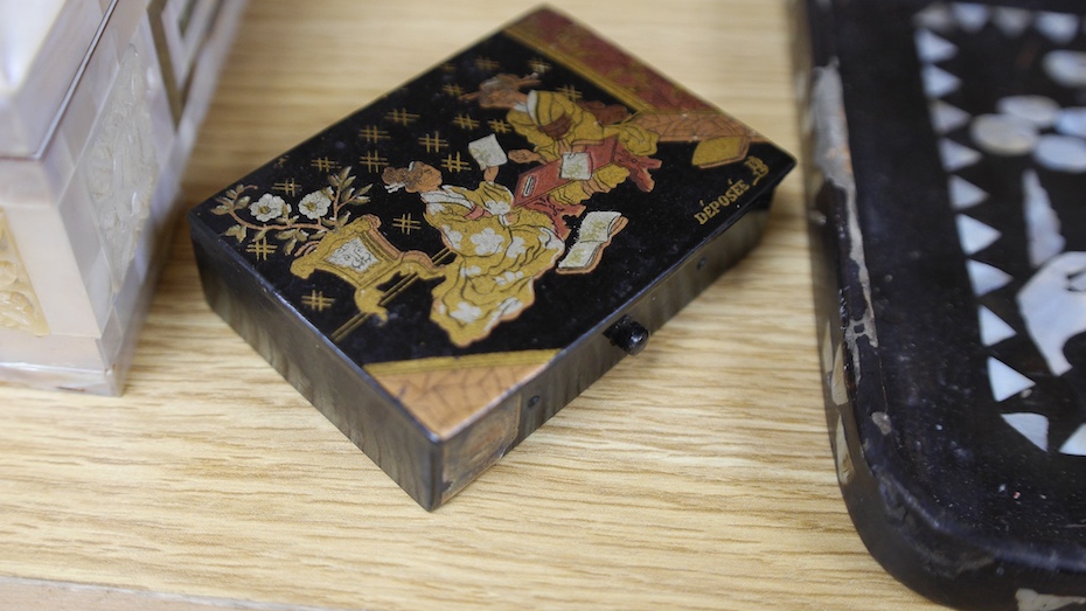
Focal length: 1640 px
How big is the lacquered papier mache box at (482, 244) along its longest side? 9.3 cm
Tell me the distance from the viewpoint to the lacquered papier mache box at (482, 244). 27.9 cm
